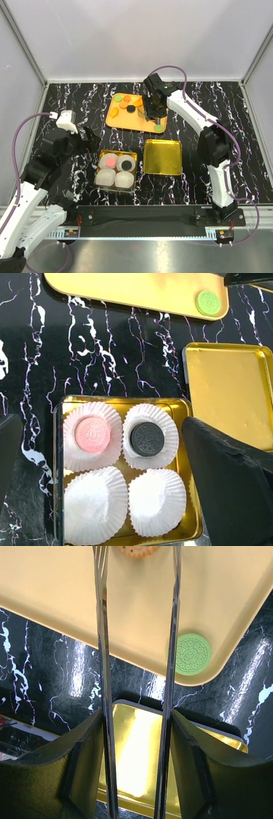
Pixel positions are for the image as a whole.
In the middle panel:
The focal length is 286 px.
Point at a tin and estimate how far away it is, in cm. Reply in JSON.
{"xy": [58, 487], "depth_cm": 31.0}
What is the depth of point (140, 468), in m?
0.35
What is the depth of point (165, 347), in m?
0.44
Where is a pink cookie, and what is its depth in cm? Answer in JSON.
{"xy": [92, 433], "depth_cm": 35.3}
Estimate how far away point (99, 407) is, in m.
0.36
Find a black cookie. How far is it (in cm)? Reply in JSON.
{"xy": [147, 437], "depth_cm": 36.6}
